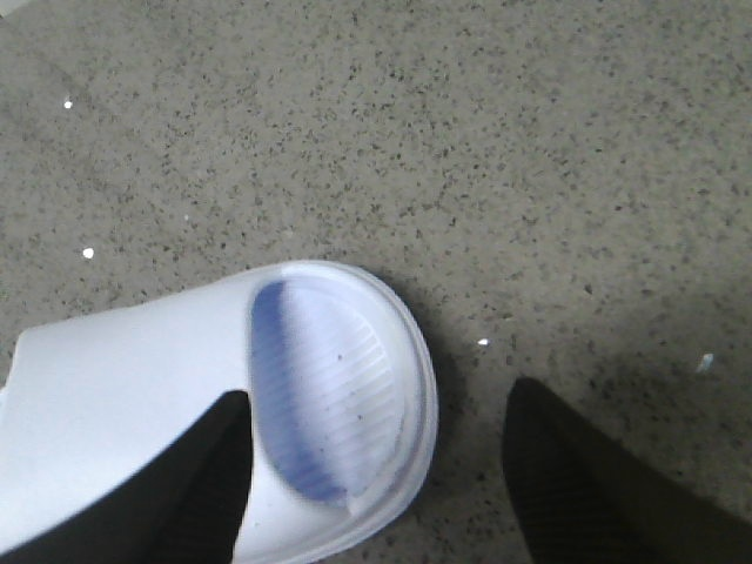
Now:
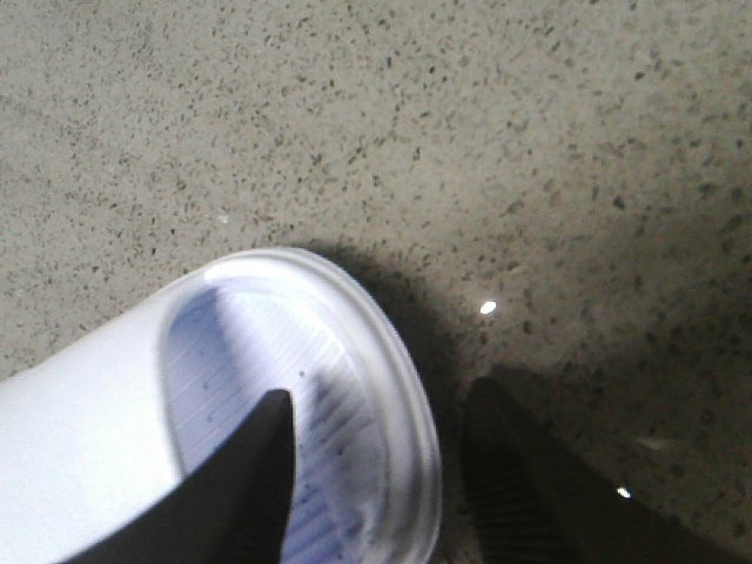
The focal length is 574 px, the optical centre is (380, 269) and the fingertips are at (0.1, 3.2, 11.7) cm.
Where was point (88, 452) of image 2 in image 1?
[185, 370]
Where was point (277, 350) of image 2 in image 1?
[323, 336]
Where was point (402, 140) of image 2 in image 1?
[444, 210]
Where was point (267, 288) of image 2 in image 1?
[328, 289]
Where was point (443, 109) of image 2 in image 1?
[478, 196]
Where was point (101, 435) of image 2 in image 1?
[196, 360]
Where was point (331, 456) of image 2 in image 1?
[352, 419]
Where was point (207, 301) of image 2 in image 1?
[273, 290]
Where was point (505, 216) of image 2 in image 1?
[508, 280]
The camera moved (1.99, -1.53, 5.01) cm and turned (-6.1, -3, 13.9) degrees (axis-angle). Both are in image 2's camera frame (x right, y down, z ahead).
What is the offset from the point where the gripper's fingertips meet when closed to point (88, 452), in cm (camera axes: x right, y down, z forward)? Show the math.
Same point in image 1: (185, 370)
Lens distortion: small
Without the rotation = (185, 370) rotated by (6.1, 3, -13.9) degrees = (242, 346)
Disparity in x = 242 - 88 = 154 px
Pixels from centre = 242 - 380 = -138 px
Depth = (focal length * move right - pixels from centre * move ahead) / disparity = (574 * 1.99 - (-138) * 5.01) / 154 = (1142.26 - (-691.38)) / 154 = 1833.64 / 154 = 11.9 cm
Right of the camera = (x - centre x) * depth / focal length = (88 - 380) * 11.9 / 574 = -6.1 cm
Down from the camera = (y - centre y) * depth / focal length = (452 - 269) * 11.9 / 574 = 3.8 cm
From the fingertips = (right, down, depth) - fingertips = (-6.1, 3.8, 11.9) - (0.1, 3.2, 11.7) = (-6.2, 0.6, 0.2) cm
Between the fingers? no
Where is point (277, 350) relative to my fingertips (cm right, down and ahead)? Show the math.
Same point in image 1: (323, 336)
Lens distortion: small
Without the rotation = (323, 336) rotated by (6.1, 3, -13.9) degrees = (363, 283)
Disparity in x = 363 - 277 = 86 px
Pixels from centre = 363 - 380 = -17 px
Depth = (focal length * move right - pixels from centre * move ahead) / disparity = (574 * 1.99 - (-17) * 5.01) / 86 = (1142.26 - (-85.17)) / 86 = 1227.43 / 86 = 14.3 cm
Right of the camera = (x - centre x) * depth / focal length = (277 - 380) * 14.3 / 574 = -2.6 cm
Down from the camera = (y - centre y) * depth / focal length = (350 - 269) * 14.3 / 574 = 2.0 cm
From the fingertips = (right, down, depth) - fingertips = (-2.6, 2.0, 14.3) - (0.1, 3.2, 11.7) = (-2.7, -1.2, 2.6) cm
Between the fingers? no
